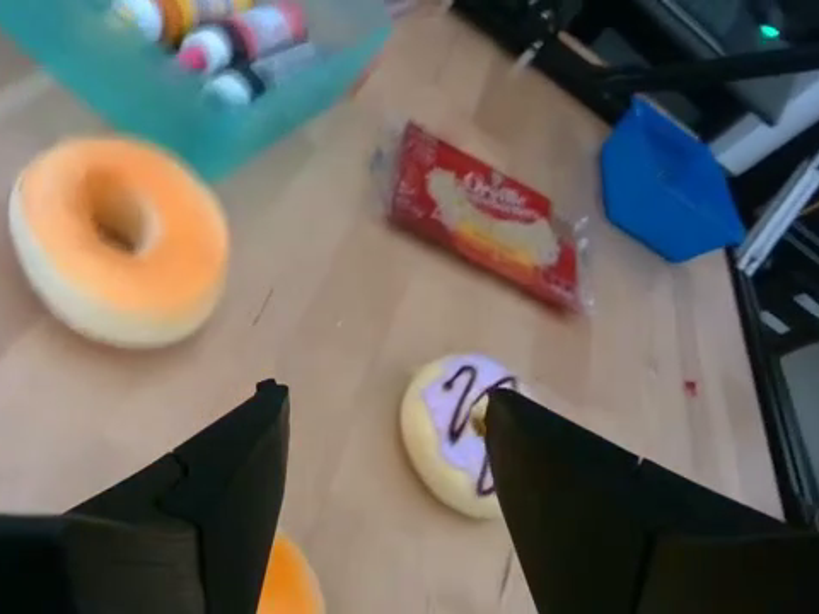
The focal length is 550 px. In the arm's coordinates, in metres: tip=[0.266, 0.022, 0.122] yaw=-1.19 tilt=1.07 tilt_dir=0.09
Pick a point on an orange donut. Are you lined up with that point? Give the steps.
Orange donut: pixel (287, 579)
Going straight down, the gripper lands at: (195, 557)
Offset right in the image ≈ 0.026 m
Offset up in the image ≈ -0.009 m
Image right, in the arm's axes = (cos(yaw), sin(yaw)) = (cos(-1.19), sin(-1.19)) = (0.372, -0.928)
Image up, in the arm's axes = (-sin(yaw), cos(yaw)) = (0.928, 0.372)
Move = offset right × image right + offset up × image up = 0.026 × (0.372, -0.928) + (-0.009) × (0.928, 0.372) = (0.001, -0.027) m
Target = tip + move = (0.266, 0.022) + (0.001, -0.027) = (0.267, -0.005) m
Distance to move = √(0.001² + (-0.027)²) = 0.027 m
Lined up (within 0.02 m)? 0.027 ≥ 0.02, so no
